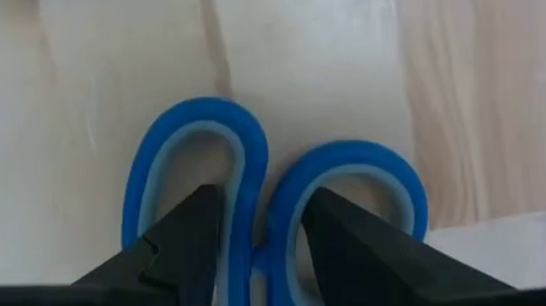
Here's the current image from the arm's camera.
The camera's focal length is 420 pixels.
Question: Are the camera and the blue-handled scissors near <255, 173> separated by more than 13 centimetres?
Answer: No

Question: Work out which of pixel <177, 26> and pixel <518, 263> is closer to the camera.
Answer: pixel <177, 26>

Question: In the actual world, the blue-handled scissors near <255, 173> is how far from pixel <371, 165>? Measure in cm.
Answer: 2.7

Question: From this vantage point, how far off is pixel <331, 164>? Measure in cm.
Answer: 10.1

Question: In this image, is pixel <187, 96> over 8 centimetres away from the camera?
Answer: Yes

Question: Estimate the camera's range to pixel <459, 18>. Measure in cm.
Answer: 10.6

